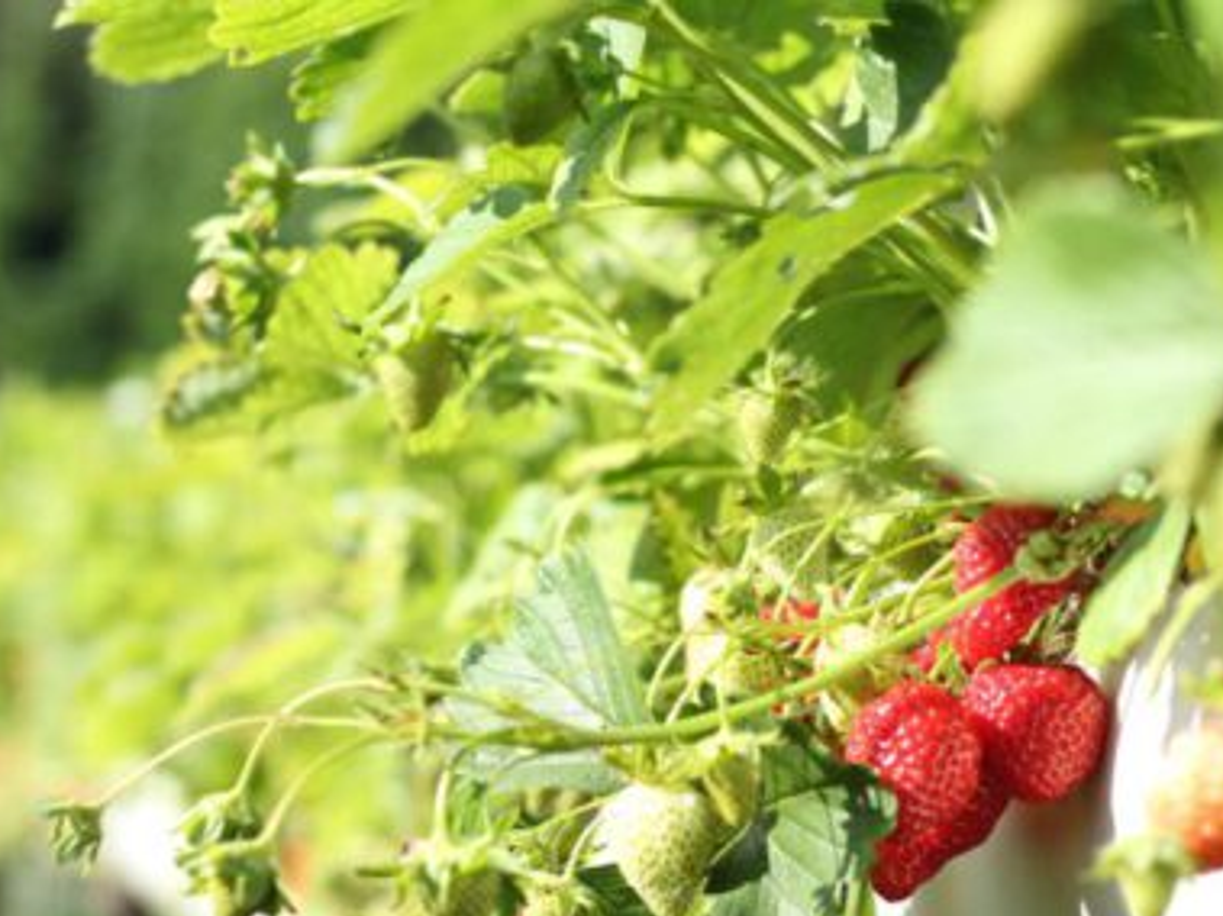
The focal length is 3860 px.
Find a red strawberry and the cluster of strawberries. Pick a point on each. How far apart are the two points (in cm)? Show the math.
Red strawberry: at (918, 778), depth: about 75.7 cm
Cluster of strawberries: at (982, 720), depth: about 77.4 cm
Offset across the image: about 1.7 cm
Depth offset = 77.4 - 75.7 = 1.7 cm
Distance = sqrt(offset across the image^2 + depth offset^2) = sqrt(1.7^2 + 1.7^2) = 2.4 cm
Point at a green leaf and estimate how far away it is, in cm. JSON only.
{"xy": [1085, 349], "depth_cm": 54.5}
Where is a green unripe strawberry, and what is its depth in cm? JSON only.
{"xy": [663, 846], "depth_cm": 73.0}
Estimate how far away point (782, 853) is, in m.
0.755
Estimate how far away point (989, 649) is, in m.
0.791
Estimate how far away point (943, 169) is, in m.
0.674
